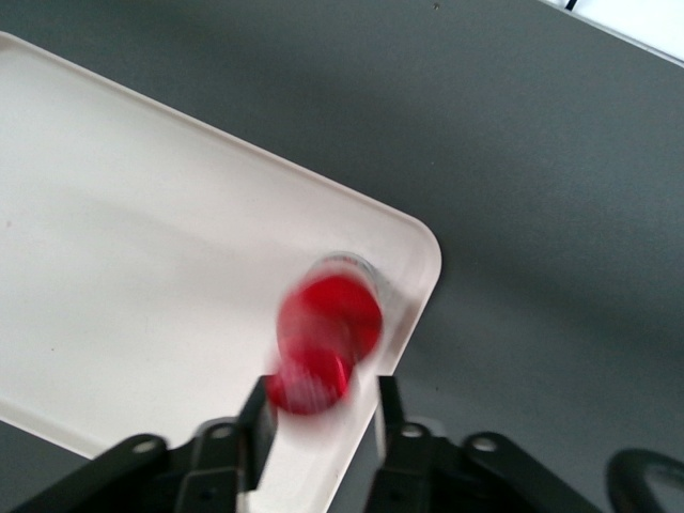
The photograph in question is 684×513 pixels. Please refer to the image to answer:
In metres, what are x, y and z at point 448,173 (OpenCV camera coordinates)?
(0.074, -0.061, 0.301)

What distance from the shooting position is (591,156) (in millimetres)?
299

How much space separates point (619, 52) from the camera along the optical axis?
292 mm

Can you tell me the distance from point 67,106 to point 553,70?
1.167 ft

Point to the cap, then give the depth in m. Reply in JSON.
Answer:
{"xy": [310, 385], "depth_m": 0.122}

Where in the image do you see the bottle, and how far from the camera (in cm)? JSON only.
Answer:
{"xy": [329, 321], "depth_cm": 15.4}

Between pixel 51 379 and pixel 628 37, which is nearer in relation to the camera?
pixel 628 37

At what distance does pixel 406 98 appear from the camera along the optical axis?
0.298 meters

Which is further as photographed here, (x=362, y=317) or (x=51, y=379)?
(x=51, y=379)

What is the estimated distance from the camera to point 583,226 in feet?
0.994

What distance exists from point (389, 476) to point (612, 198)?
301mm

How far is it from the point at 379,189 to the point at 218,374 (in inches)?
7.34

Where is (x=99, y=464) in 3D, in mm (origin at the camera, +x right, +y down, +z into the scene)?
(-58, 49, 95)

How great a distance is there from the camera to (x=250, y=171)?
0.303 m

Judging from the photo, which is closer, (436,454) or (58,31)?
(436,454)

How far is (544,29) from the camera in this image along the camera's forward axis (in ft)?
0.956

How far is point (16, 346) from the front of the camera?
317mm

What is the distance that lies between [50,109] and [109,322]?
0.164 m

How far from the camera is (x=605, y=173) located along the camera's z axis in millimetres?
299
